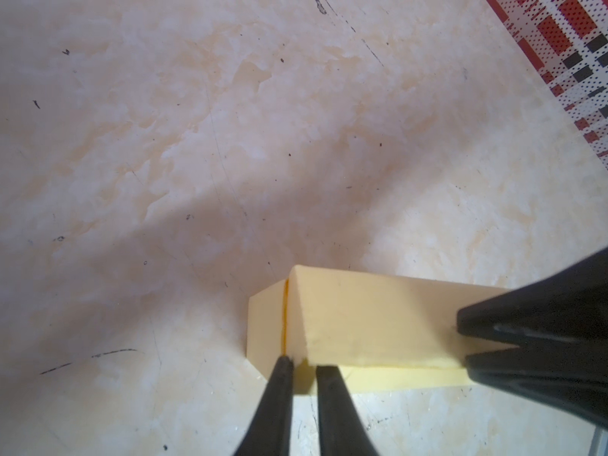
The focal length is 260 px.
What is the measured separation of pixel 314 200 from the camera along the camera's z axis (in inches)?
9.40

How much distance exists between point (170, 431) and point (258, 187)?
0.557ft

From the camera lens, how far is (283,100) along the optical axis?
0.256 m

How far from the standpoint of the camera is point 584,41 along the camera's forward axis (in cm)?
44.7

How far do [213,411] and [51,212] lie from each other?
0.163m

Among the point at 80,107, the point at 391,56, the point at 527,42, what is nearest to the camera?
the point at 80,107

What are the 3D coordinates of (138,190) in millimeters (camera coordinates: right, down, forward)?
(-123, -26, 191)

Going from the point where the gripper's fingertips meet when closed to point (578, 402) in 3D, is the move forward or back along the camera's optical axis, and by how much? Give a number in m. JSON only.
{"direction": "back", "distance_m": 0.019}

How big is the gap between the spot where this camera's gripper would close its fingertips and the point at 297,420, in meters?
0.124

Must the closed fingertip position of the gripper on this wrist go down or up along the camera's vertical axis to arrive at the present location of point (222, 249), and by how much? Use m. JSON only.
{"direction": "up", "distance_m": 0.034}

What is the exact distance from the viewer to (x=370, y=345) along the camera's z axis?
0.093m

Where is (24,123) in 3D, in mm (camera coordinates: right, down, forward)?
(-193, -68, 178)

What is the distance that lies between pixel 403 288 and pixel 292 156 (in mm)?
162

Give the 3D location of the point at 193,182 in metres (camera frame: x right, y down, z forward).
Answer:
(-0.088, -0.034, 0.206)

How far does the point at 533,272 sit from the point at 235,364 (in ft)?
1.188

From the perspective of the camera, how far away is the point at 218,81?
0.777 ft

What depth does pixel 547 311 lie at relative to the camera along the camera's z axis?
3.65 inches

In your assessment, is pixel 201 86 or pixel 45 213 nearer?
pixel 45 213

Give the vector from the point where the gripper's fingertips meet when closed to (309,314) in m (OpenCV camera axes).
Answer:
(0.002, -0.021, 0.000)

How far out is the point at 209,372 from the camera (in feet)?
0.584

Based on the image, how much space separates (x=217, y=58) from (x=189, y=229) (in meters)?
0.158

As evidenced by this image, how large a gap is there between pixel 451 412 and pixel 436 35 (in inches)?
17.85

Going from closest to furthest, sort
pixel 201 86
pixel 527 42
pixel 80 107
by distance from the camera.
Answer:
pixel 80 107 → pixel 201 86 → pixel 527 42

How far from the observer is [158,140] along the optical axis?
0.205m

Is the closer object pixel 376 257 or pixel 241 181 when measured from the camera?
pixel 241 181

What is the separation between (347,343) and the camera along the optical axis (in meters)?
0.090

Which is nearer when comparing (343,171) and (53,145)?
(53,145)
